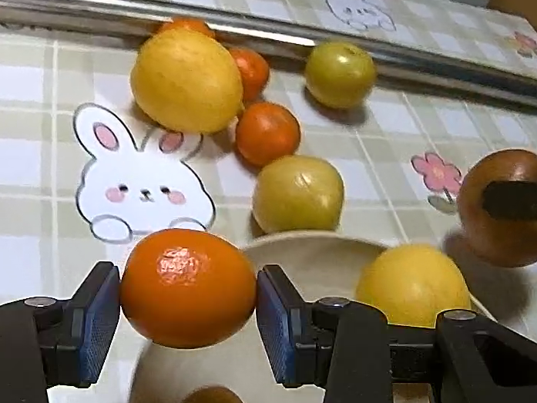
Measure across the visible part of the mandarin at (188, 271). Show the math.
Actual size: about 3.2 cm
Edge pixels: (188, 230), (188, 349)
Apparent size = 349 - 230 = 119 px
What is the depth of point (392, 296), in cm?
22.0
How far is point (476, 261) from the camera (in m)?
0.32
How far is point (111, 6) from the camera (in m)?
0.37
